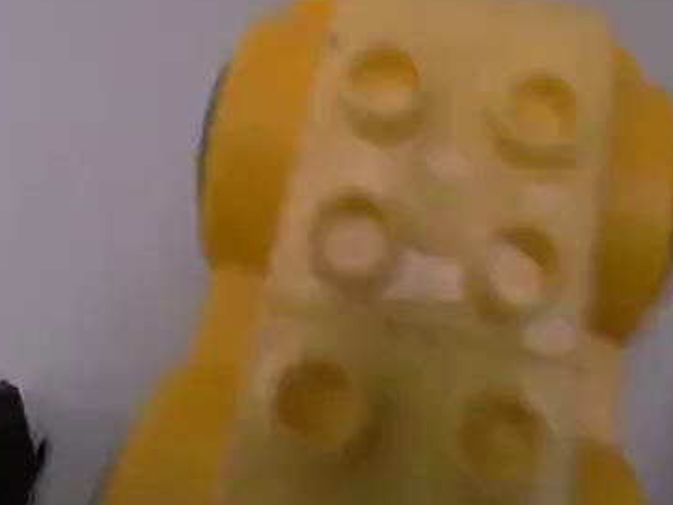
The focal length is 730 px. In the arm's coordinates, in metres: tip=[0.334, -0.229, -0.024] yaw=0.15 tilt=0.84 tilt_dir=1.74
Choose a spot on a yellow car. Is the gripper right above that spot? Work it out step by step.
Yellow car: at (425, 181)
Spot straight below the gripper: (386, 422)
Error right in the image: about 0.005 m
Error up in the image: about 0.022 m
Image right, in the arm's axes = (cos(yaw), sin(yaw)) = (cos(0.15), sin(0.15)) = (0.989, 0.149)
Image up, in the arm's axes = (-sin(yaw), cos(yaw)) = (-0.149, 0.989)
Move = error right * image right + error up * image up = 0.005 * (0.989, 0.149) + 0.022 * (-0.149, 0.989) = (0.002, 0.023) m
New position = tip + move = (0.334, -0.229) + (0.002, 0.023) = (0.336, -0.206) m
Length of the move = sqrt(0.002^2 + 0.023^2) = 0.023 m
Lined up (within 0.02 m)? 0.023 >= 0.02, so no
